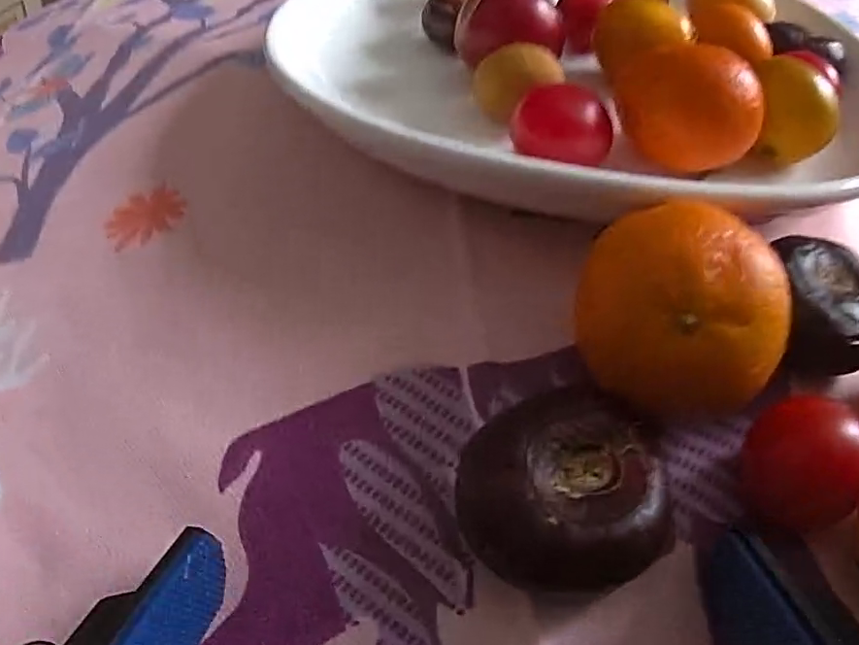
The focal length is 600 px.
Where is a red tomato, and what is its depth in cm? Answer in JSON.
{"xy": [806, 458], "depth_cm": 10.4}
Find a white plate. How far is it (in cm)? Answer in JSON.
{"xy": [347, 50], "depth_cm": 21.6}
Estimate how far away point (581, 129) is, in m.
0.151
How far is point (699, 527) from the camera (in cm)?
11.8
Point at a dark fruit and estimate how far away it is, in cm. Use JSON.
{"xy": [563, 489], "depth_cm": 10.5}
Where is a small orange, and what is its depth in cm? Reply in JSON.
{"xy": [681, 313], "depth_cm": 10.5}
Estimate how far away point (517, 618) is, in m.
0.109
